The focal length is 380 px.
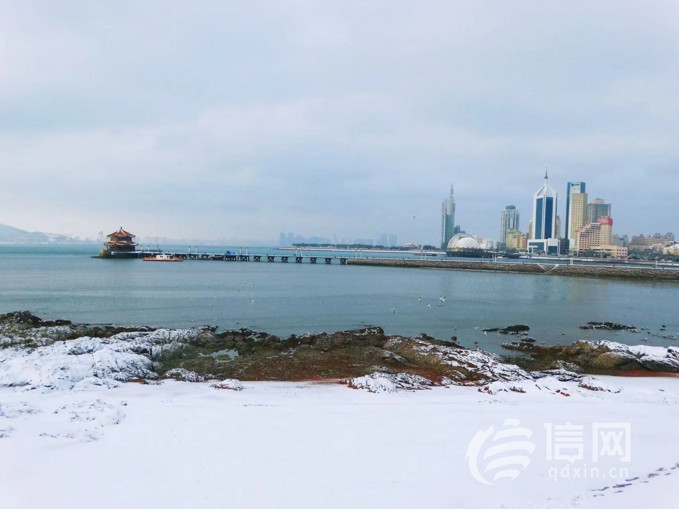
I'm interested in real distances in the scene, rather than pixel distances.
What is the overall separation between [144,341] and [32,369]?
4719 millimetres

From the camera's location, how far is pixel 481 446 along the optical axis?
590cm

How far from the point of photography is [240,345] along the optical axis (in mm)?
14914

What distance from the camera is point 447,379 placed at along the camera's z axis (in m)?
11.0

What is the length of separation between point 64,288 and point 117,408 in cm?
3251

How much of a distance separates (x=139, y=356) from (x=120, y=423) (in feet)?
17.5

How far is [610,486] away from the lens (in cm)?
486

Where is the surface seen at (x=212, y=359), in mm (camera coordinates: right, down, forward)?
(-4403, 3638, 13125)

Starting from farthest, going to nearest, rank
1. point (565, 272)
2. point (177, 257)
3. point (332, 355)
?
point (177, 257) → point (565, 272) → point (332, 355)

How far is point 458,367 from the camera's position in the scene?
11898mm

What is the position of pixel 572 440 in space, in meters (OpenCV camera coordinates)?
(3.81, 3.04, 6.20)

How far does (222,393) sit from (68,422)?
3245 mm

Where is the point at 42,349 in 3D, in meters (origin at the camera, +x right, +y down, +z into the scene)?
(-9.14, 2.92, 11.66)

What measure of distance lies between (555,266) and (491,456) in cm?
6728

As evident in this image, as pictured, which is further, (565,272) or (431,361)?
(565,272)

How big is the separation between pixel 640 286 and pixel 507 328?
124 ft

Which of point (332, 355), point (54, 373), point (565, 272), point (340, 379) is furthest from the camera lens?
point (565, 272)

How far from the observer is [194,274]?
4888cm

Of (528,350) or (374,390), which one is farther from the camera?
(528,350)

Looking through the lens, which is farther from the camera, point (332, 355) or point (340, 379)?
point (332, 355)

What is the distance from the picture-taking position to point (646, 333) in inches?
783

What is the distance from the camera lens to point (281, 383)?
10.5 m

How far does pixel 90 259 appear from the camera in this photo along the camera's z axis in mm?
74312
